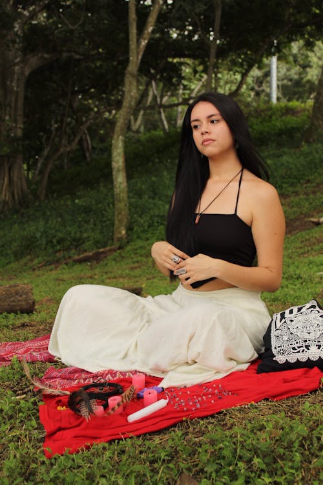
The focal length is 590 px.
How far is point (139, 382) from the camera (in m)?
3.674
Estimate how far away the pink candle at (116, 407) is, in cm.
337.7
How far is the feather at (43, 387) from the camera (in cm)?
365.8
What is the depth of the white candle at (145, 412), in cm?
329.8
